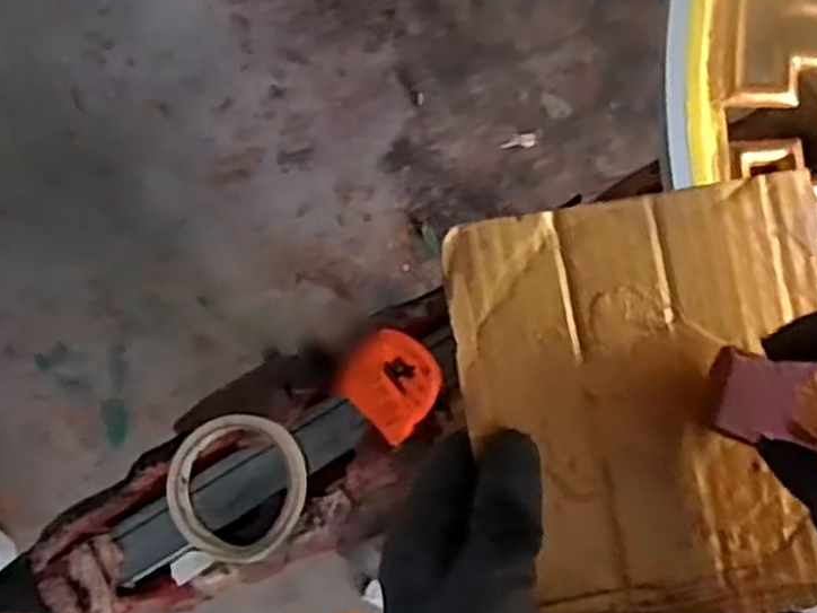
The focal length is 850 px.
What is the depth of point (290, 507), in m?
0.545
